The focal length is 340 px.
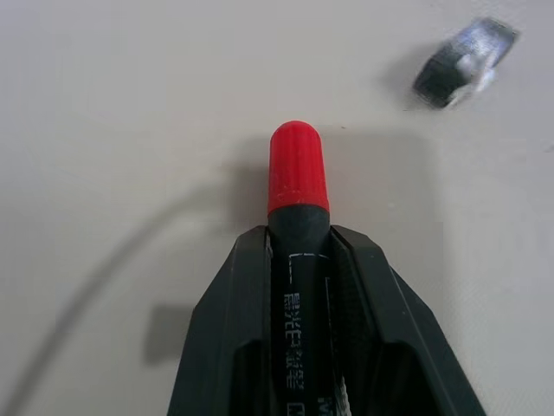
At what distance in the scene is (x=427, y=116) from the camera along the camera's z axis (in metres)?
0.124

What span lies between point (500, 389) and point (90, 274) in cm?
12.2

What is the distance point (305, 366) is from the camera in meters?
0.074

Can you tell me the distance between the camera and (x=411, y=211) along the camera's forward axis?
110 mm

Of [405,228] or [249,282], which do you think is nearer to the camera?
[249,282]

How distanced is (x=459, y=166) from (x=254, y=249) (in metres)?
0.080

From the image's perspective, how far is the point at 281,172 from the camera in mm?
100

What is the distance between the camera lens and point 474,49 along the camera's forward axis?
4.59 inches

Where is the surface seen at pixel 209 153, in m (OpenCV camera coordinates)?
(-0.024, -0.020, 0.121)

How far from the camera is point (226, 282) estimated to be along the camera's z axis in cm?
7.0

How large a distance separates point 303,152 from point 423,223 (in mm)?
45

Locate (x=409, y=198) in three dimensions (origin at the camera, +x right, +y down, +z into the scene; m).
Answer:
(0.044, -0.004, 0.112)

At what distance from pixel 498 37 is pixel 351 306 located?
11.3cm

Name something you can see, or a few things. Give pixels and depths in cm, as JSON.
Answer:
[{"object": "red marker", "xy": [298, 195], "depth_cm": 9.3}]

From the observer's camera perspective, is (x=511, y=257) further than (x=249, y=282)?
Yes

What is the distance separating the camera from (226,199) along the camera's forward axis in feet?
0.376

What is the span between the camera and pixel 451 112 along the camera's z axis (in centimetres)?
12.4

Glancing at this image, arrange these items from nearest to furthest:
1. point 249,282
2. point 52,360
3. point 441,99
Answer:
point 249,282 → point 52,360 → point 441,99
